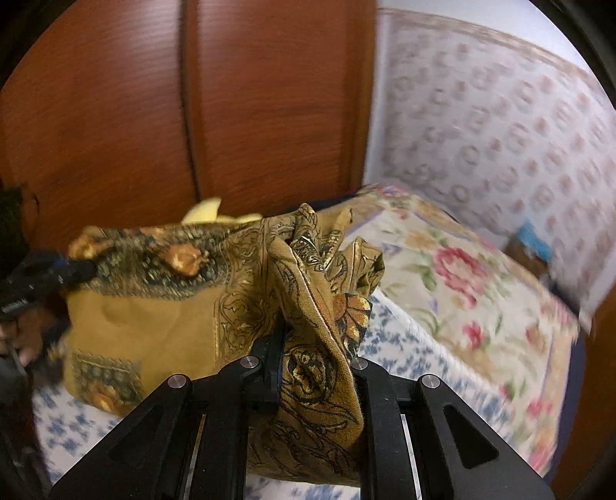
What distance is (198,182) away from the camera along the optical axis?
682mm

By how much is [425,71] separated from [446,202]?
102.8 cm

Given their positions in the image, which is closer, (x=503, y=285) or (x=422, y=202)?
(x=503, y=285)

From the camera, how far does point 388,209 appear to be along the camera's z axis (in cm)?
102.3

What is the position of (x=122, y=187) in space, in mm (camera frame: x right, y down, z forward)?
(-536, -201, 546)

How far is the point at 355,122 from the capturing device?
0.968 m

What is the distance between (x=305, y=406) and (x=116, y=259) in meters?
0.210

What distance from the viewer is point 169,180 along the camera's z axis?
64.5cm

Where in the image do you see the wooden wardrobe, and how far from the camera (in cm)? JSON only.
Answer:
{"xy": [193, 108], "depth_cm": 53.1}

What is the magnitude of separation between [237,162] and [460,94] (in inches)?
61.24

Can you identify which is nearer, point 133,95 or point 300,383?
point 300,383

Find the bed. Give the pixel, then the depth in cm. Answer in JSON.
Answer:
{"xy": [454, 277], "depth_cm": 74.9}

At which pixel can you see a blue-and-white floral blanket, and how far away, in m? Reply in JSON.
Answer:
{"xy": [408, 346], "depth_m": 0.543}

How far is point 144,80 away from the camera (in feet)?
1.360

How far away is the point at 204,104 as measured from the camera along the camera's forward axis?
0.546 metres

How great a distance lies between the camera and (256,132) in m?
0.714

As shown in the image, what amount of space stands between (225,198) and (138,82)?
19.83 inches

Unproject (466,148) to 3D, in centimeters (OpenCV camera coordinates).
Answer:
(116.3, -74.1, 124.2)

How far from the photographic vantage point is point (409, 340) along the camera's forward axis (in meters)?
0.557

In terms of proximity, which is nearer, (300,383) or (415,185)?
(300,383)
